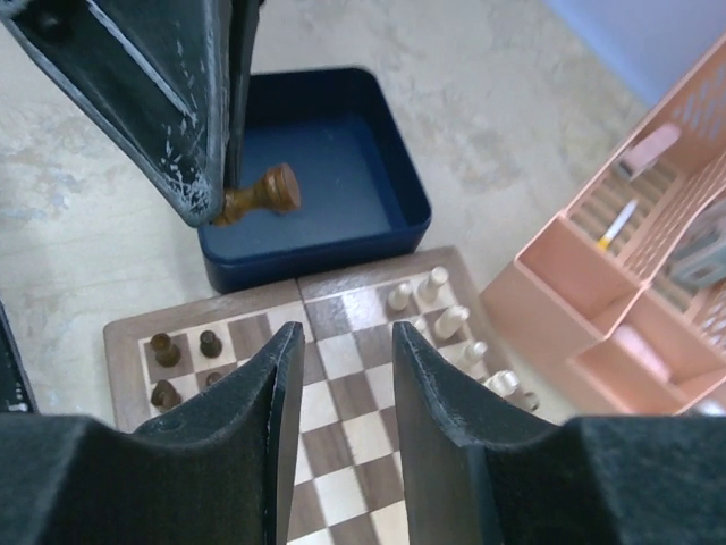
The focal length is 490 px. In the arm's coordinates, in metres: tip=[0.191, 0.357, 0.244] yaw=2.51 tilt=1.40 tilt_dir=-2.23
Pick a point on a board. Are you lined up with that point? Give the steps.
Board: at (348, 481)
Spot straight below the gripper: (301, 456)
Error right in the image ≈ 0.031 m
Error up in the image ≈ -0.020 m
Image right, in the arm's axes = (cos(yaw), sin(yaw)) = (cos(2.51), sin(2.51)) = (-0.807, 0.590)
Image up, in the arm's axes = (-sin(yaw), cos(yaw)) = (-0.590, -0.807)
Move = error right × image right + error up × image up = 0.031 × (-0.807, 0.590) + (-0.020) × (-0.590, -0.807) = (-0.013, 0.034) m
New position = tip + move = (0.191, 0.357) + (-0.013, 0.034) = (0.178, 0.391) m
Distance to move = √((-0.013)² + 0.034²) = 0.036 m
Lined up (within 0.02 m)? 0.036 ≥ 0.02, so no
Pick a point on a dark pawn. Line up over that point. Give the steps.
Dark pawn: at (211, 346)
Spot straight below the gripper: (301, 456)
Error right in the image ≈ -0.067 m
Error up in the image ≈ 0.063 m
Image right, in the arm's axes = (cos(yaw), sin(yaw)) = (cos(2.51), sin(2.51)) = (-0.807, 0.590)
Image up, in the arm's axes = (-sin(yaw), cos(yaw)) = (-0.590, -0.807)
Move = error right × image right + error up × image up = -0.067 × (-0.807, 0.590) + 0.063 × (-0.590, -0.807) = (0.017, -0.090) m
New position = tip + move = (0.191, 0.357) + (0.017, -0.090) = (0.208, 0.267) m
Distance to move = √(0.017² + (-0.090)²) = 0.092 m
Lined up already (within 0.02 m)? 0.092 ≥ 0.02, so no
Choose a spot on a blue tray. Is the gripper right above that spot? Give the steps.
Blue tray: at (321, 127)
Spot straight below the gripper: (301, 456)
Error right in the image ≈ 0.004 m
Error up in the image ≈ 0.309 m
Image right, in the arm's axes = (cos(yaw), sin(yaw)) = (cos(2.51), sin(2.51)) = (-0.807, 0.590)
Image up, in the arm's axes = (-sin(yaw), cos(yaw)) = (-0.590, -0.807)
Move = error right × image right + error up × image up = 0.004 × (-0.807, 0.590) + 0.309 × (-0.590, -0.807) = (-0.186, -0.247) m
New position = tip + move = (0.191, 0.357) + (-0.186, -0.247) = (0.005, 0.110) m
Distance to move = √((-0.186)² + (-0.247)²) = 0.309 m
Lined up (within 0.02 m)? 0.309 ≥ 0.02, so no
